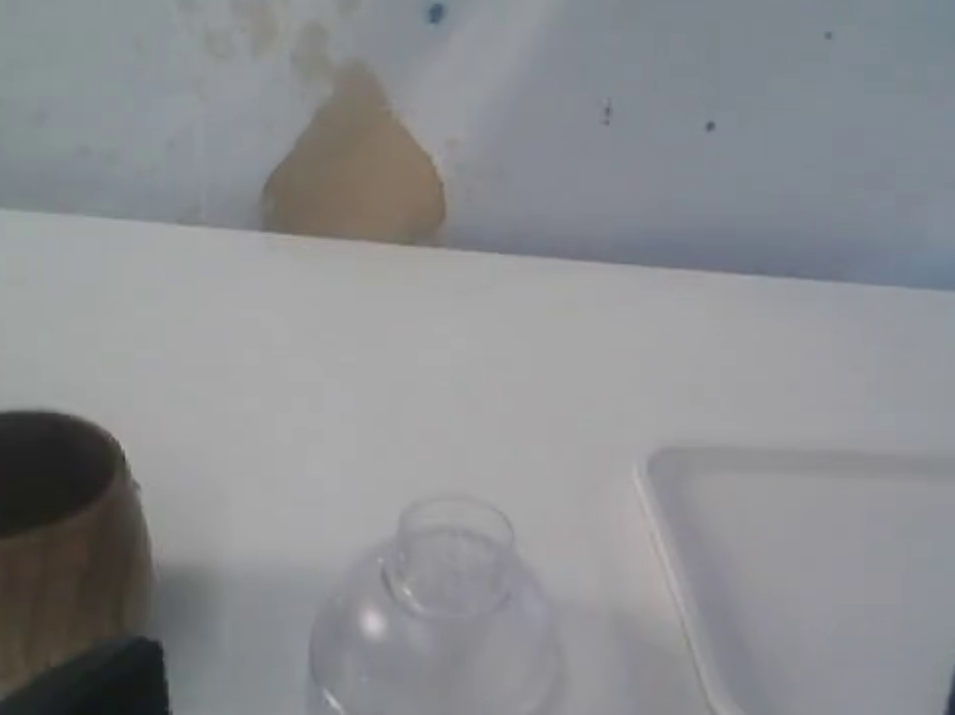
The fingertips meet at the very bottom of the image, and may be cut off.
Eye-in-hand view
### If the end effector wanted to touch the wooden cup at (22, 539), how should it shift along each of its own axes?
15.5 centimetres left, 5.9 centimetres down, 15.9 centimetres forward.

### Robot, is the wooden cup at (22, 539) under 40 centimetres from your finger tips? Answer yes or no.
Yes.

